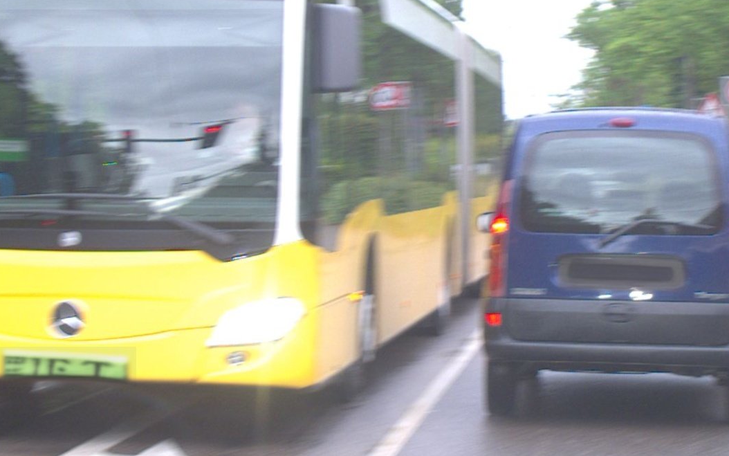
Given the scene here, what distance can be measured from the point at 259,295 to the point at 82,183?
1.22m

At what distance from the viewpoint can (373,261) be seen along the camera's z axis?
46.4ft

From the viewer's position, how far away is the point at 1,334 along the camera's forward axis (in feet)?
40.7

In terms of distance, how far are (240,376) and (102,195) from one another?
126 centimetres

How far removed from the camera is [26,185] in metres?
13.7

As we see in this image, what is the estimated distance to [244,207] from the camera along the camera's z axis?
40.5ft

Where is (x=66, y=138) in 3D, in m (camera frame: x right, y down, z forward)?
(-1.80, -0.53, 14.24)

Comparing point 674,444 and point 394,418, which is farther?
point 394,418

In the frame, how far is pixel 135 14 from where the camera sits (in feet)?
41.9

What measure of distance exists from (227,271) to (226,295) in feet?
0.40

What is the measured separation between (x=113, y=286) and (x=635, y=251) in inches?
113

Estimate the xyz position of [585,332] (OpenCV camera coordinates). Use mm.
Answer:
(1212, 569, 13080)

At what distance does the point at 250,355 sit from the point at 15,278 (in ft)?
4.27

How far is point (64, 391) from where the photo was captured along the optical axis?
12.4m

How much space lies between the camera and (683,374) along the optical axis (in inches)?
529

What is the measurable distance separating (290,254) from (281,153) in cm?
123

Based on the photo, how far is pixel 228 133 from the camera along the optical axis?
1356 centimetres

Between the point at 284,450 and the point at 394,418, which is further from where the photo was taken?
the point at 394,418

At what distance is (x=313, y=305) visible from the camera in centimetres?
1244

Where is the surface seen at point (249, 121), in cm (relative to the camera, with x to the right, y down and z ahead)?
(-65, -60, 1333)

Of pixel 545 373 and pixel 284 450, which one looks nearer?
pixel 284 450
